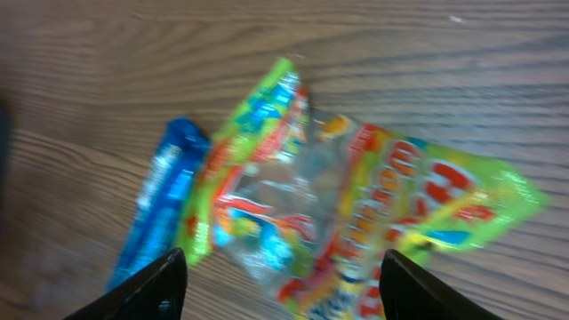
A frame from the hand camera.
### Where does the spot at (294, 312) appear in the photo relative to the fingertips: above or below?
below

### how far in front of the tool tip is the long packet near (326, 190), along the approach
roughly 8.9 centimetres

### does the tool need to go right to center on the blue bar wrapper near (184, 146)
no

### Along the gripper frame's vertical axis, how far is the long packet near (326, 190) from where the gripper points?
2.5 centimetres down

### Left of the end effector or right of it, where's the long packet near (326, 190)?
right

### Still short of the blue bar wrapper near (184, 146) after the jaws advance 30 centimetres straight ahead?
no

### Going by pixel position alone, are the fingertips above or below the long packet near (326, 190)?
below

